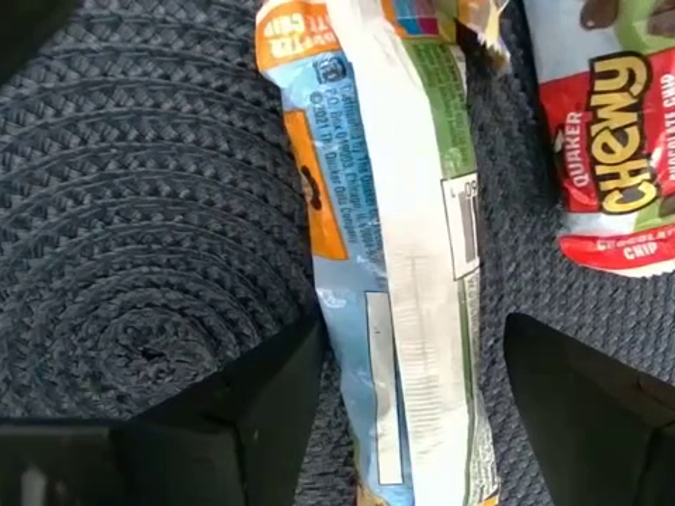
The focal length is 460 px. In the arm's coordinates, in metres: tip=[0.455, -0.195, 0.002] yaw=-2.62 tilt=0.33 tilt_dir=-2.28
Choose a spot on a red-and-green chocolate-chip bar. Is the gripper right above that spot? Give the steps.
Red-and-green chocolate-chip bar: at (646, 141)
Going straight down, the gripper lands at: (416, 336)
Error right in the picture ~ 0.047 m
Error up in the picture ~ 0.046 m
Picture right, in the arm's axes = (cos(yaw), sin(yaw)) = (cos(-2.62), sin(-2.62)) = (-0.867, -0.498)
Picture up, in the arm's axes = (-sin(yaw), cos(yaw)) = (0.498, -0.867)
Move = error right * picture right + error up * picture up = 0.047 * (-0.867, -0.498) + 0.046 * (0.498, -0.867) = (-0.018, -0.063) m
Goal = tip + move = (0.455, -0.195) + (-0.018, -0.063) = (0.437, -0.258) m
Length of the move = sqrt((-0.018)**2 + (-0.063)**2) = 0.066 m
Lined up (within 0.02 m)? 0.066 >= 0.02, so no
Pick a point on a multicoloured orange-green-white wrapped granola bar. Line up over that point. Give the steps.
Multicoloured orange-green-white wrapped granola bar: at (393, 267)
Going straight down, the gripper lands at: (416, 336)
Error right in the picture ~ -0.011 m
Error up in the picture ~ 0.023 m
Picture right, in the arm's axes = (cos(yaw), sin(yaw)) = (cos(-2.62), sin(-2.62)) = (-0.867, -0.498)
Picture up, in the arm's axes = (-sin(yaw), cos(yaw)) = (0.498, -0.867)
Move = error right * picture right + error up * picture up = -0.011 * (-0.867, -0.498) + 0.023 * (0.498, -0.867) = (0.021, -0.014) m
Goal = tip + move = (0.455, -0.195) + (0.021, -0.014) = (0.476, -0.209) m
Length of the move = sqrt(0.021**2 + (-0.014)**2) = 0.025 m
Already lined up (within 0.02 m)? 0.025 >= 0.02, so no
